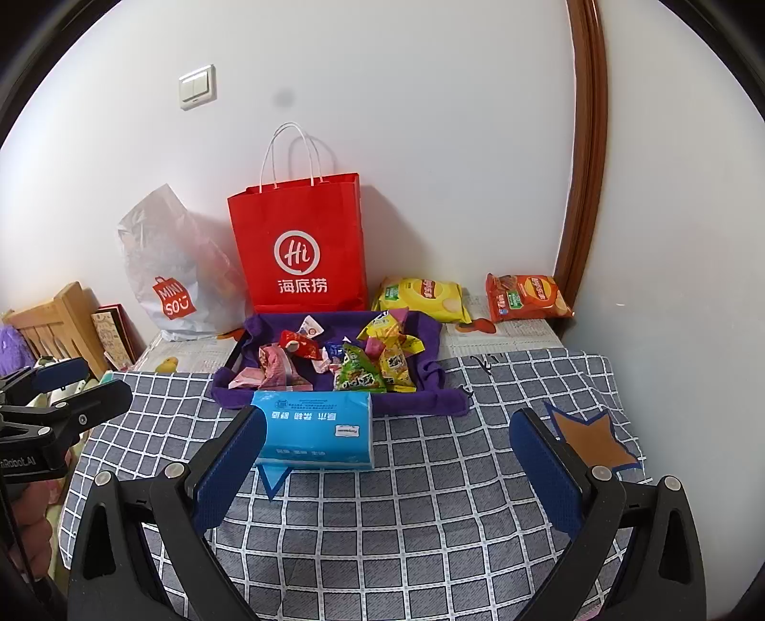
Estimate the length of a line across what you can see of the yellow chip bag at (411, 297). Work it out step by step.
Real span ≈ 16.7 cm
Opposite edges: (378, 294), (463, 304)
Span in the image = sqrt((463 - 378)^2 + (304 - 294)^2) = 86 px
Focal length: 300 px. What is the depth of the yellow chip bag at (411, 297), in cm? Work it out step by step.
Distance from the camera = focal length * real span / span in the image = 300 * 16.7 / 86 = 58.3 cm
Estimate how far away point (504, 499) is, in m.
0.276
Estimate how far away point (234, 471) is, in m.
0.077
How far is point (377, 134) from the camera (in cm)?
46.1
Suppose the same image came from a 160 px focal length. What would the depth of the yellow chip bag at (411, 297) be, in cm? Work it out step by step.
Distance from the camera = focal length * real span / span in the image = 160 * 16.7 / 86 = 31.1 cm
